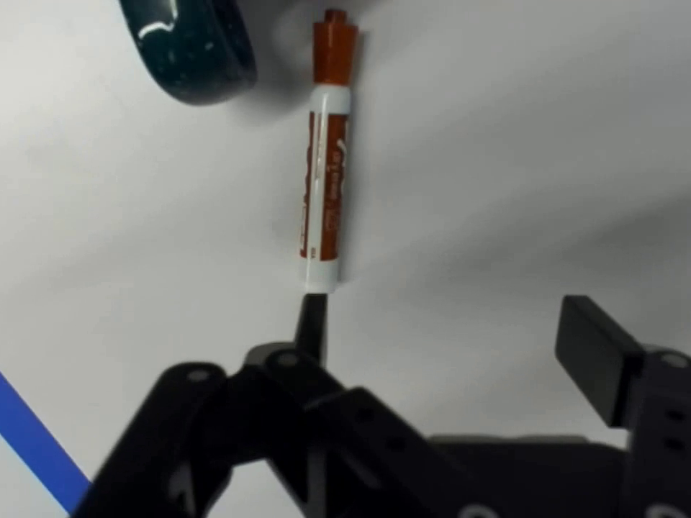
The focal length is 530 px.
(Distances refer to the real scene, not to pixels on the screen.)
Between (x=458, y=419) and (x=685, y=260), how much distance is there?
5.65 inches

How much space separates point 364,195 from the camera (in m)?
0.252

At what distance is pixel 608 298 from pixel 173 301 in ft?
0.731

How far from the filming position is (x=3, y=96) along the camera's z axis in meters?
0.231

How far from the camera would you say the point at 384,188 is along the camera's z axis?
251mm

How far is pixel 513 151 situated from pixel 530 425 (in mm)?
156

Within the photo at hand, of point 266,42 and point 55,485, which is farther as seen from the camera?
point 55,485

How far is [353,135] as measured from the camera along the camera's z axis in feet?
0.792

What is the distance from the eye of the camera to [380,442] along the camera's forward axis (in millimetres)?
86

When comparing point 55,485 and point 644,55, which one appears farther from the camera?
point 55,485

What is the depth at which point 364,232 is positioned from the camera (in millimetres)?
258

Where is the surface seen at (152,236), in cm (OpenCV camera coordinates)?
(-9.3, -1.1, 25.5)

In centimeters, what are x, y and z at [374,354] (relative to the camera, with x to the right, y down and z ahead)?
(1.5, 5.1, 28.1)

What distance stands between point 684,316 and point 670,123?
10.3 cm

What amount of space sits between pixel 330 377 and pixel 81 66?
0.193 metres

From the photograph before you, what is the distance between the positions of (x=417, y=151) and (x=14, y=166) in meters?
0.185

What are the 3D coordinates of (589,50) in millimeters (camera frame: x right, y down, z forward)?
(107, -92, 233)

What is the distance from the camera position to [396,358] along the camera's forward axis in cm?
28.2

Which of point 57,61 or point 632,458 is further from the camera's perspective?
point 57,61

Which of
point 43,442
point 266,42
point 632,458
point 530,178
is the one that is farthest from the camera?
point 43,442

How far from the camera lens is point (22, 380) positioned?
0.279 metres

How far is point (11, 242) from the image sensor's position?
25.3 cm

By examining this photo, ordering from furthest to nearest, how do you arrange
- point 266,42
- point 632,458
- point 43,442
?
point 43,442
point 266,42
point 632,458
